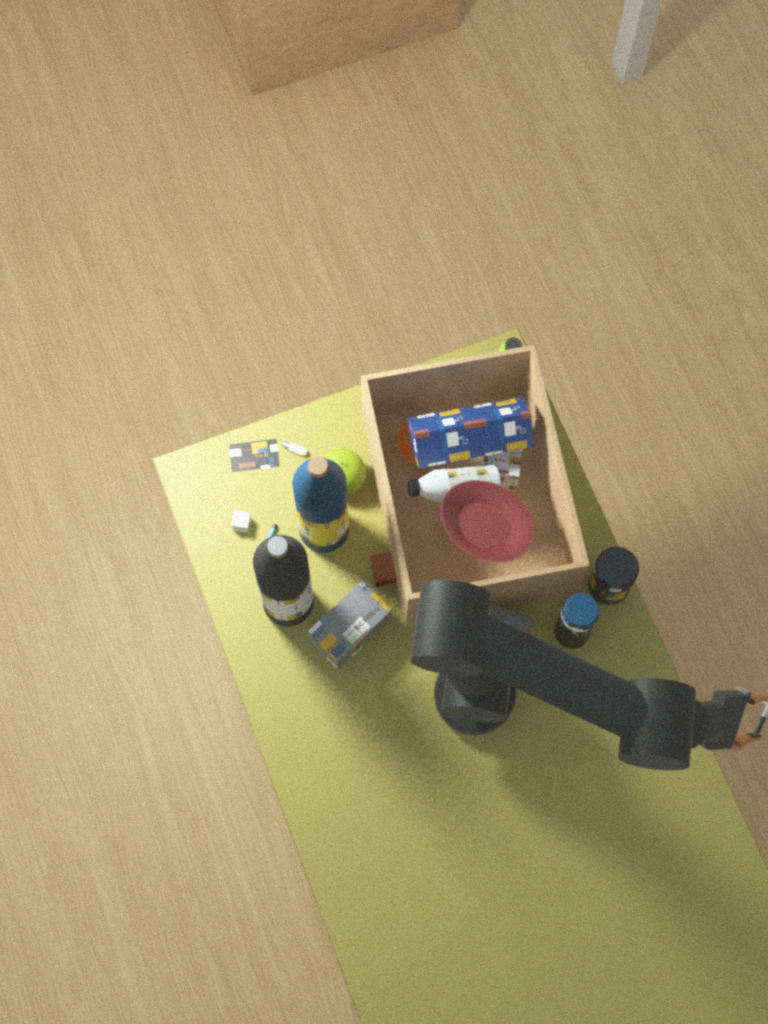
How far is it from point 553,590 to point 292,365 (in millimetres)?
1310

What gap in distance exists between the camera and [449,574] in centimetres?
274.9

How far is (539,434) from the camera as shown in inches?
108.99

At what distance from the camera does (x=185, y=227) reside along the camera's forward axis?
3.916m

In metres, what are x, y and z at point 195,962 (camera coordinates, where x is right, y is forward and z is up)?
(-0.395, 3.341, -0.945)

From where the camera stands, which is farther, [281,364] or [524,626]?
[281,364]

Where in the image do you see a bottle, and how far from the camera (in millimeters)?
(283,579), 2490 millimeters

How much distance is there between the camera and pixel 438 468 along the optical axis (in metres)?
2.814

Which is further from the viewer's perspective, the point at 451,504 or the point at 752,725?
the point at 752,725

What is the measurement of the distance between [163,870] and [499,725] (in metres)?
1.091

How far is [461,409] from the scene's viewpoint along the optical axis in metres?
2.724

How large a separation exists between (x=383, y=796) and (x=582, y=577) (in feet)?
1.605

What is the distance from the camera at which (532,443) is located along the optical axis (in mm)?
2698

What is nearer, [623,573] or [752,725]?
[623,573]

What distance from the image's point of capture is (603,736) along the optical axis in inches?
104.74

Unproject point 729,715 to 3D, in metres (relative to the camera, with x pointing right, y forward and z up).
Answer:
(0.528, 2.432, -0.311)

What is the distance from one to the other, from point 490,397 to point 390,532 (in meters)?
0.353

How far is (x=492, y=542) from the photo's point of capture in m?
2.620
